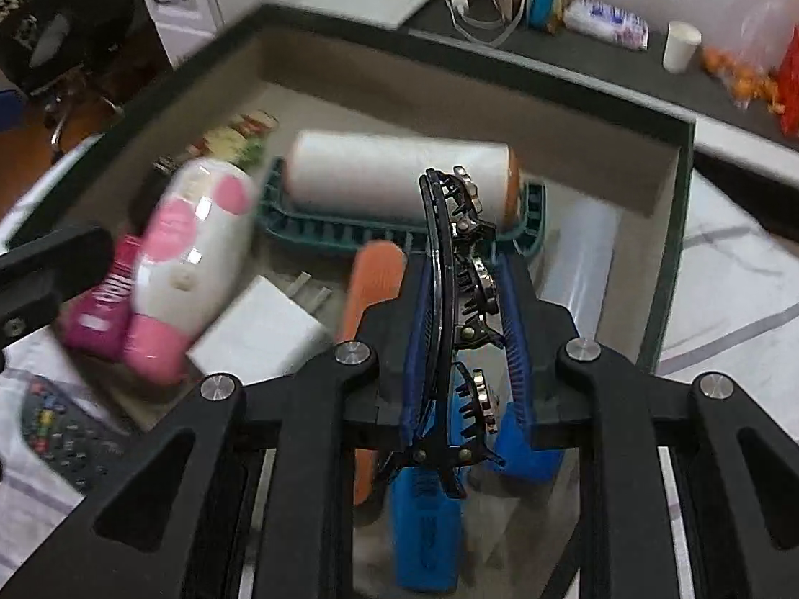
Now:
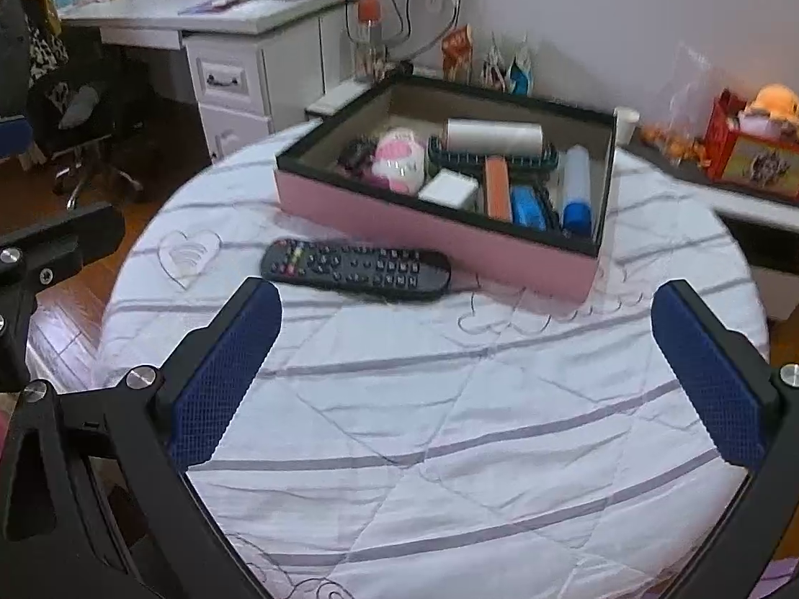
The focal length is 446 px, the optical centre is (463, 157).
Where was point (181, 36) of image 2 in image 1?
out of view
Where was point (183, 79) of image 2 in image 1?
out of view
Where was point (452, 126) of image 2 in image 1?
[305, 153]
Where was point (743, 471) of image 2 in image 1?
out of view
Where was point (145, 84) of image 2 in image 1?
out of view
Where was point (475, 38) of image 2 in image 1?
out of view
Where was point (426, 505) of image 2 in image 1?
out of view
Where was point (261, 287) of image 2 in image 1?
on the gripper
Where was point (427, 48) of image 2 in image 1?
out of view
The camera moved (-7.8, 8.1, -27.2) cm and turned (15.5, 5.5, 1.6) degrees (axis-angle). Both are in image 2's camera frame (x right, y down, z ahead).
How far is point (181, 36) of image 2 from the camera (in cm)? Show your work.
Same point in image 1: out of view, so can't triangulate
Estimated depth ≈ 100.8 cm
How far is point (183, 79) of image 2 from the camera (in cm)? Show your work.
Same point in image 1: out of view, so can't triangulate
Estimated depth ≈ 191.9 cm
